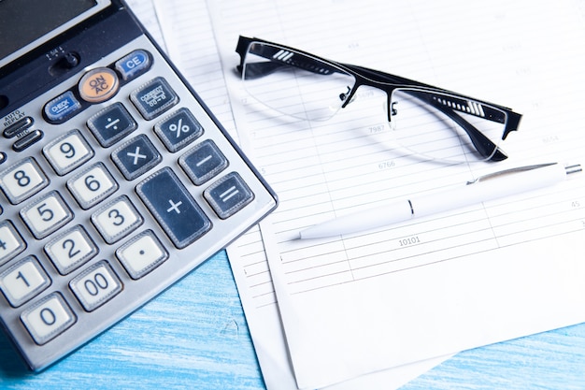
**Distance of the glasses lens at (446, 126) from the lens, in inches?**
About 16.5 in

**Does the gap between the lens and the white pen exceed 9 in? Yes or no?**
Yes

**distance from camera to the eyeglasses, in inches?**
About 16.6 in

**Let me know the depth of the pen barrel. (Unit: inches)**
About 15.5 in

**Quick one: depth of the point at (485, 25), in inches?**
About 17.2 in

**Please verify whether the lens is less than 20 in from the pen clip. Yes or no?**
Yes

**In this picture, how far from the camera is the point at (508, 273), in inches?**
About 15.3 in

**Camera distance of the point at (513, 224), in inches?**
About 15.6 in

